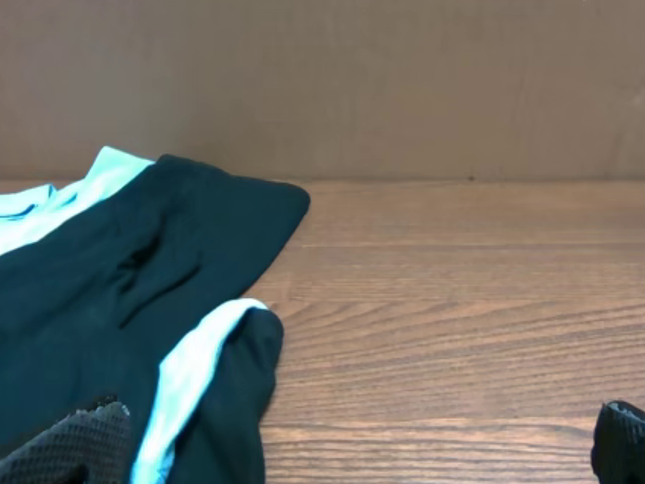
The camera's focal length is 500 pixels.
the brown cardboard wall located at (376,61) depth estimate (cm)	53.2
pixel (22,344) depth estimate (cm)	31.9
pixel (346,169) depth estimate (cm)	61.4
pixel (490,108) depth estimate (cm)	55.9
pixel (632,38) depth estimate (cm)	50.7
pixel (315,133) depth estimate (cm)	58.6
